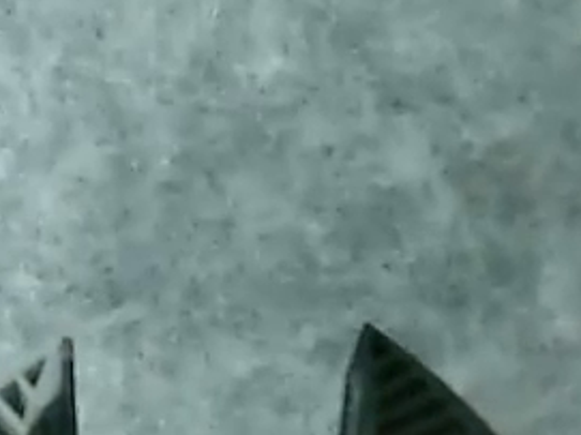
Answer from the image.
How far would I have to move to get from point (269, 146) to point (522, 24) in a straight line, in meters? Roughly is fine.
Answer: 0.04 meters
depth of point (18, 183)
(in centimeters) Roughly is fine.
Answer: 12 centimeters
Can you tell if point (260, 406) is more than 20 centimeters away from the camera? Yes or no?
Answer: No
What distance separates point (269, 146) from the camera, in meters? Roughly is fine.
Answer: 0.13 meters
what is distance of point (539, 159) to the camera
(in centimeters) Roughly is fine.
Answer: 13 centimeters
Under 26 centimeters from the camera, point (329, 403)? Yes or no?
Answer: Yes
